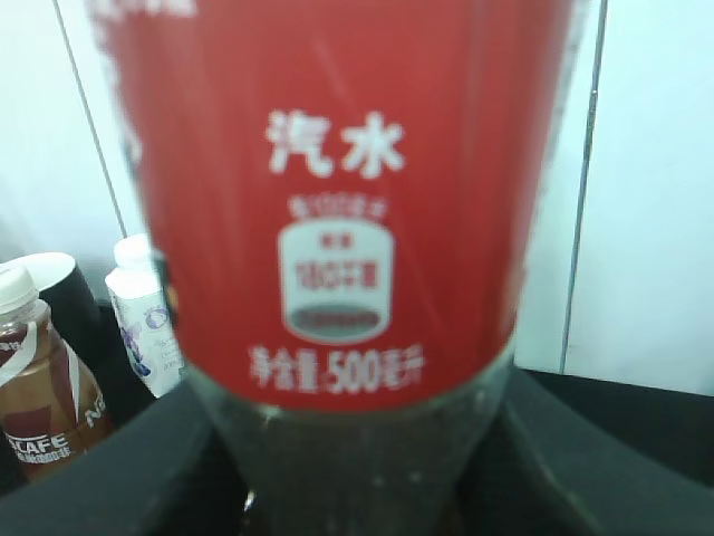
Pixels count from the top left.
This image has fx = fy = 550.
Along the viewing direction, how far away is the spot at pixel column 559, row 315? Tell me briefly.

Roughly 18.0 inches.

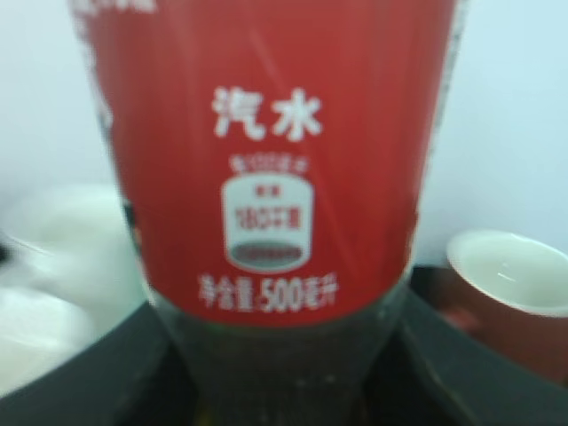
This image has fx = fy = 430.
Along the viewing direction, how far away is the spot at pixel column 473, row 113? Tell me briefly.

Roughly 14.0 inches.

